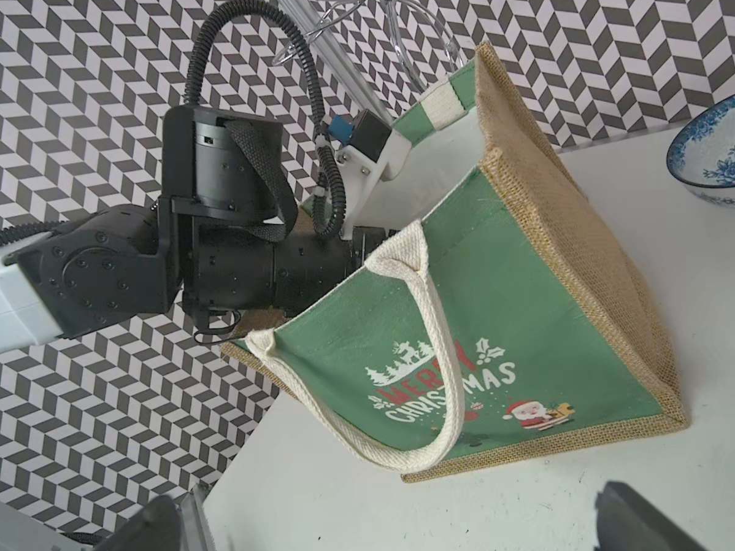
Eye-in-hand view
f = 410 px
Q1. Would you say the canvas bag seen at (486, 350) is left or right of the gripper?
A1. right

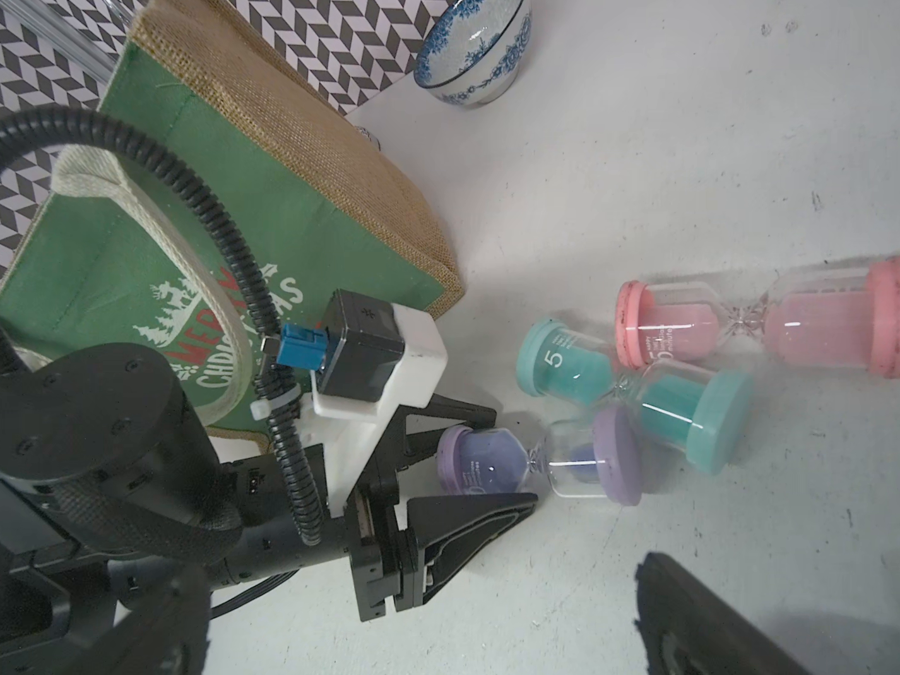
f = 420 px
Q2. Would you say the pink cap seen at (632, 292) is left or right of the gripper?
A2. right

